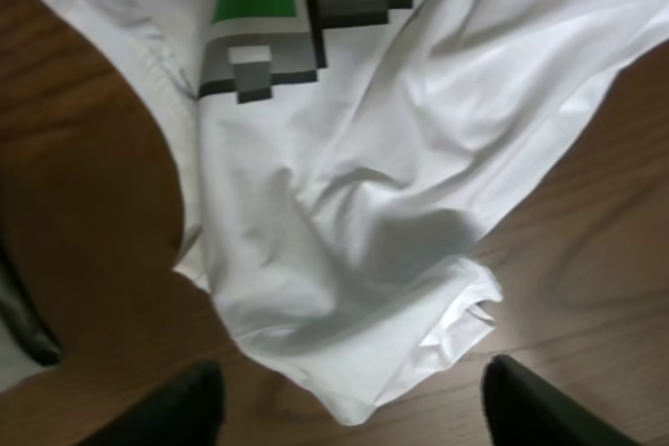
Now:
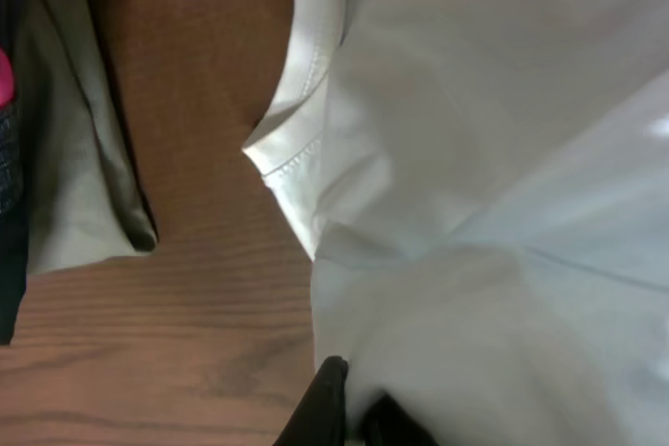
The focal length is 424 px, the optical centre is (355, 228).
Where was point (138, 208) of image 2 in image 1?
[39, 333]
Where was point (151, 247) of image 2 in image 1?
[57, 360]
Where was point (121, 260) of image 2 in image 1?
[34, 378]
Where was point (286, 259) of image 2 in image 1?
[165, 340]
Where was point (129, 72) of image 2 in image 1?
[9, 236]
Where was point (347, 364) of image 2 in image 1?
on the gripper
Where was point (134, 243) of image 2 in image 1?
[41, 361]
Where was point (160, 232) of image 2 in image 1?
[64, 346]
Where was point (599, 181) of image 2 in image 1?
[350, 229]
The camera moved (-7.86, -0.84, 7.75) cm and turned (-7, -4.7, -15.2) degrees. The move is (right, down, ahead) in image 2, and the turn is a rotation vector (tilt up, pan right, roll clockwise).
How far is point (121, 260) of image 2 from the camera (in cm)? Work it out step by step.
Same point in image 1: (34, 378)
Lens distortion: small
With the camera's turn undone = (34, 378) rotated by (7, 4.7, 15.2) degrees = (73, 239)
Disparity in x = 73 - 121 = -48 px
Pixels from centre = 73 - 355 = -282 px
Depth = (focal length * move right - pixels from centre * move ahead) / disparity = (424 * (-7.86) - (-282) * 7.75) / (-48) = (-3332.64 - (-2185.5)) / (-48) = -1147.14 / (-48) = 23.9 cm
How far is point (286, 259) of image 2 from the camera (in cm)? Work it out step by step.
Same point in image 1: (165, 340)
Lens distortion: small
With the camera's turn undone = (165, 340) rotated by (7, 4.7, 15.2) degrees = (193, 238)
Disparity in x = 193 - 286 = -93 px
Pixels from centre = 193 - 355 = -162 px
Depth = (focal length * move right - pixels from centre * move ahead) / disparity = (424 * (-7.86) - (-162) * 7.75) / (-93) = (-3332.64 - (-1255.5)) / (-93) = -2077.14 / (-93) = 22.3 cm
